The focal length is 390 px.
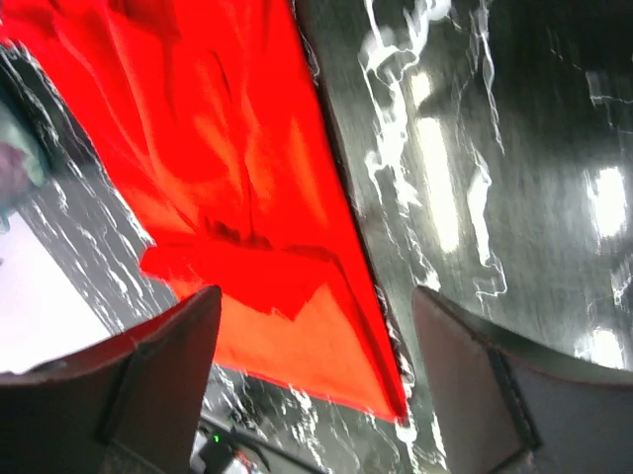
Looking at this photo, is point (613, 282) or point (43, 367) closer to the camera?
point (43, 367)

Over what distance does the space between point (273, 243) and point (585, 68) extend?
0.650ft

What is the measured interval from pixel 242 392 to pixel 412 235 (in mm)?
415

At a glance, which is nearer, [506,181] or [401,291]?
[506,181]

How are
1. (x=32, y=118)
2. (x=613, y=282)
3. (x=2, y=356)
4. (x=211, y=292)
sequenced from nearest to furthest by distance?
(x=211, y=292), (x=613, y=282), (x=32, y=118), (x=2, y=356)

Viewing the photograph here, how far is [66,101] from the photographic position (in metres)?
0.331

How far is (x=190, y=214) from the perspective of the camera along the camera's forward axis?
0.300m

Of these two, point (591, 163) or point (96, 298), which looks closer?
point (591, 163)

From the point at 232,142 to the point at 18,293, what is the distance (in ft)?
2.248

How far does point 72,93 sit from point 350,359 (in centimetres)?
31.6

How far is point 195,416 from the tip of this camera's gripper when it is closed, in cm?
5.9

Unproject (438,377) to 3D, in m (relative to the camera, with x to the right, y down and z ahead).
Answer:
(0.035, 0.041, 0.116)

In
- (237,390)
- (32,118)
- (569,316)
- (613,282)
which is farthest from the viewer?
(237,390)

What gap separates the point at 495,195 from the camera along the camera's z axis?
0.585 feet

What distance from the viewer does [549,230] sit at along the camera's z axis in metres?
0.174

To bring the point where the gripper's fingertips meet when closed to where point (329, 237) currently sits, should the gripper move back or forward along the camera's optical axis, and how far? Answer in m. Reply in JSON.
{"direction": "forward", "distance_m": 0.095}

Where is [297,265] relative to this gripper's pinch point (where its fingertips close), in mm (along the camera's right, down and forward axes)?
(-14, -3, 114)

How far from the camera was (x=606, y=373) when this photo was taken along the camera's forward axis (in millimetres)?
64

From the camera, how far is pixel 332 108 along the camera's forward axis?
0.655 ft

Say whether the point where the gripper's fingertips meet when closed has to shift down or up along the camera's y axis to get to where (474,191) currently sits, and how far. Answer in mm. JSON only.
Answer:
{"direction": "up", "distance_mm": 43}

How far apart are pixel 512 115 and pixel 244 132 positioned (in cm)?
14.5

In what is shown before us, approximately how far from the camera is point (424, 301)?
5.07 inches

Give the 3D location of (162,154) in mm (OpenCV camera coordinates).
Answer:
(-107, -59, 262)

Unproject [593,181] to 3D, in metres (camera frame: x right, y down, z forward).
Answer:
(0.109, -0.024, 0.153)

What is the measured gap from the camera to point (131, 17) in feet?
0.737

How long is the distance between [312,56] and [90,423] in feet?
0.584

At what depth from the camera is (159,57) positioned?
0.749 feet
